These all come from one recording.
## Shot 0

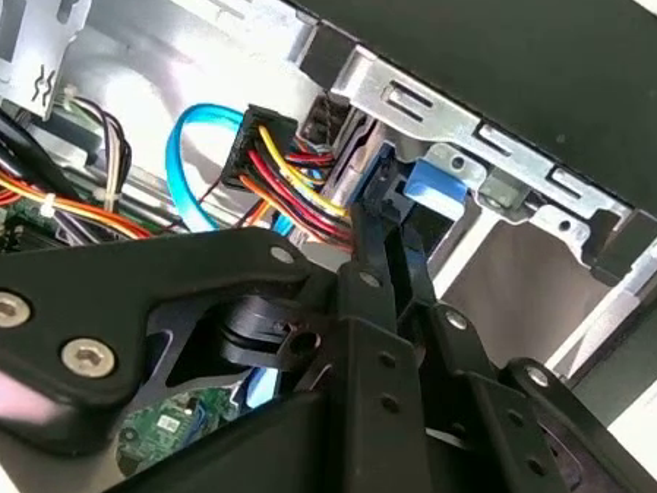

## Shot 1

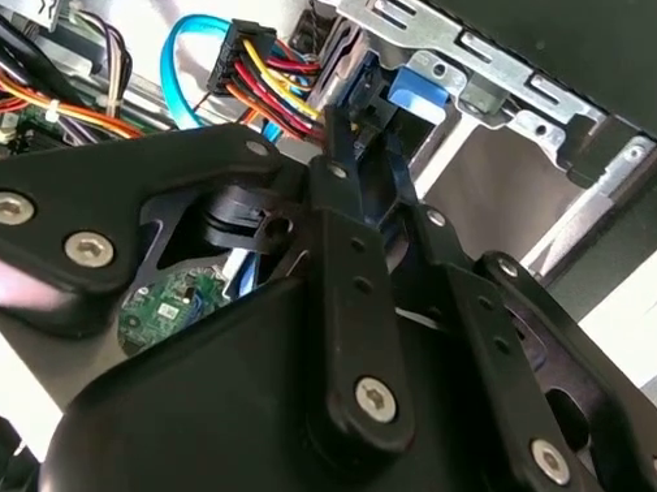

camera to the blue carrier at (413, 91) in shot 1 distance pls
It's about 141 mm away.
